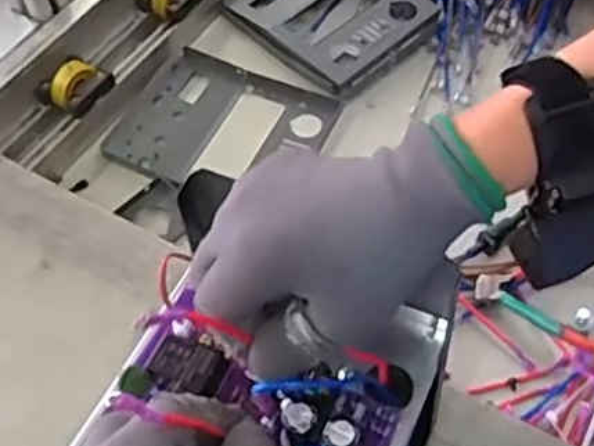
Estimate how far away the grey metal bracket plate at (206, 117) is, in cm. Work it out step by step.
Endpoints: (144, 86), (320, 149)
Real span ≈ 18.1 cm
Span in the image = √((320 − 144)² + (149 − 86)²) = 187 px
Focal length ≈ 820 px
Distance = focal length × real span / span in the image = 820 × 18.1 / 187 = 79.4 cm
